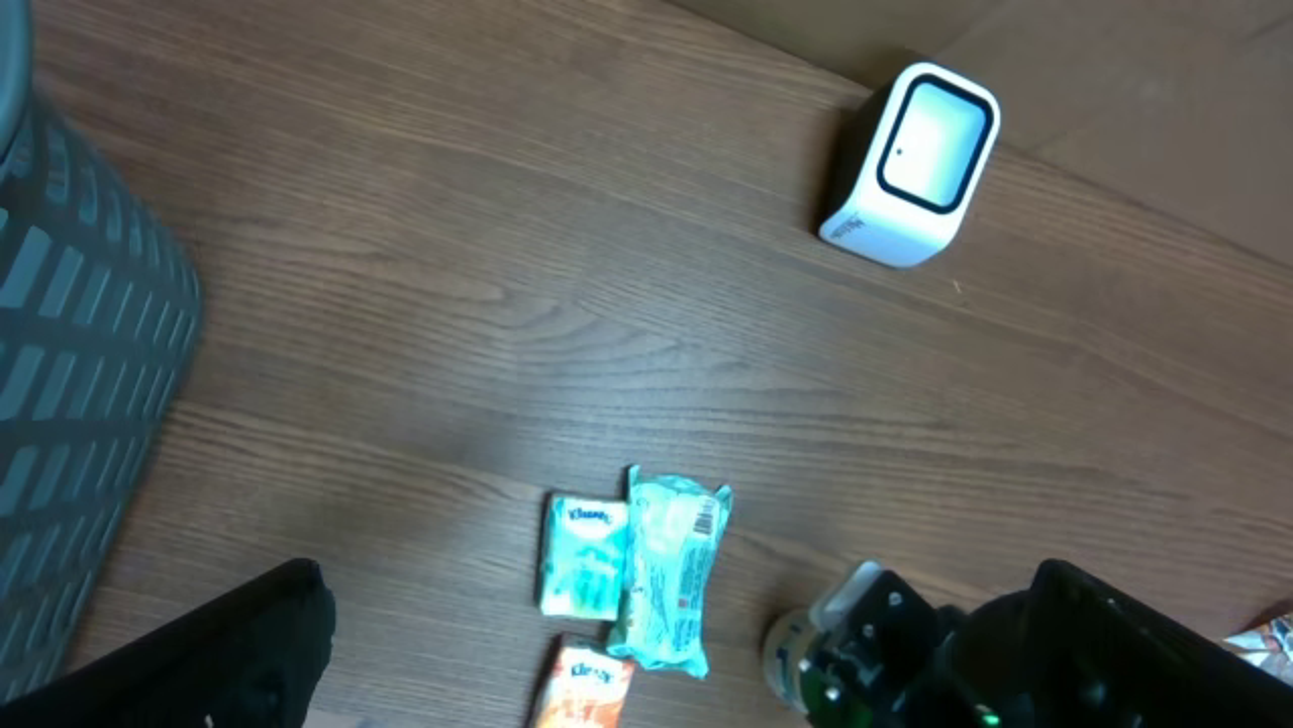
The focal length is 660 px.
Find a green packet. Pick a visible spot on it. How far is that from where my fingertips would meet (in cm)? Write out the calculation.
Where the fingertips would meet: at (642, 598), depth ≈ 9.5 cm
Green packet: at (679, 512), depth ≈ 44.4 cm
Forward = object depth - fingertip depth = 44.4 - 9.5 = 34.9 cm
Right of the fingertips ≈ 2.2 cm
Down from the fingertips ≈ 6.5 cm
Total distance = √(forward² + right² + down²) = √(34.9² + 2.2² + 6.5²) = 35.6 cm
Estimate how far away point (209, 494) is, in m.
0.392
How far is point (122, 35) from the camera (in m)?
0.404
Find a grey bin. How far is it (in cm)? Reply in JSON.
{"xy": [102, 292], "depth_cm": 26.3}
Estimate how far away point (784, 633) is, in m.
0.449
